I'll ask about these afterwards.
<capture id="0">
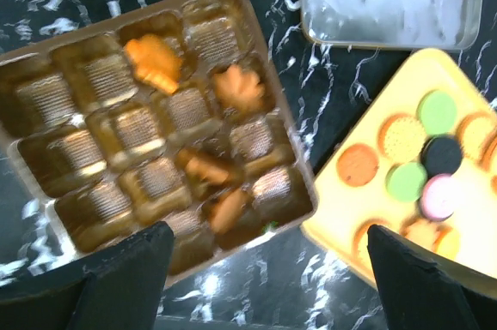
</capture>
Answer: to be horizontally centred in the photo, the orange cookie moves left.
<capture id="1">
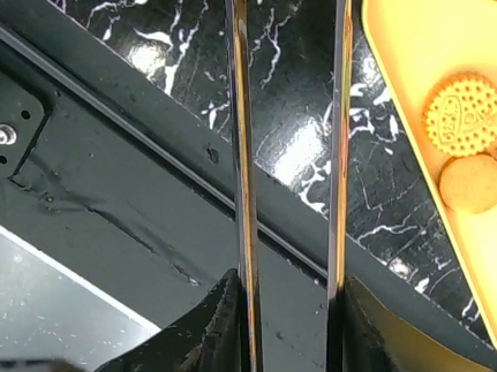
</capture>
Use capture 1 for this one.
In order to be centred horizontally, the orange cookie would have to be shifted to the left.
